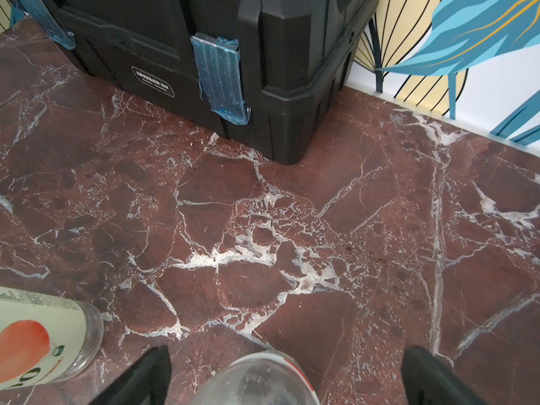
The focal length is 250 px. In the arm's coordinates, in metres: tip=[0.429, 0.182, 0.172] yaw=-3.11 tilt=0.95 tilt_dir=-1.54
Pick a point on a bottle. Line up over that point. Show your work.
Bottle: pixel (7, 338)
Spot straight below the gripper: (283, 359)
Offset right in the picture: about -0.176 m
Offset up in the picture: about 0.010 m
Picture right, in the arm's axes = (cos(yaw), sin(yaw)) = (cos(-3.11), sin(-3.11)) = (-1.000, -0.032)
Picture up, in the arm's axes = (-sin(yaw), cos(yaw)) = (0.032, -1.000)
Move = offset right * picture right + offset up * picture up = -0.176 * (-1.000, -0.032) + 0.010 * (0.032, -1.000) = (0.176, -0.004) m
Target = tip + move = (0.429, 0.182) + (0.176, -0.004) = (0.605, 0.178) m
Distance to move = sqrt(0.176^2 + (-0.004)^2) = 0.176 m
Lined up before the move (within 0.02 m)? 0.176 >= 0.02, so no
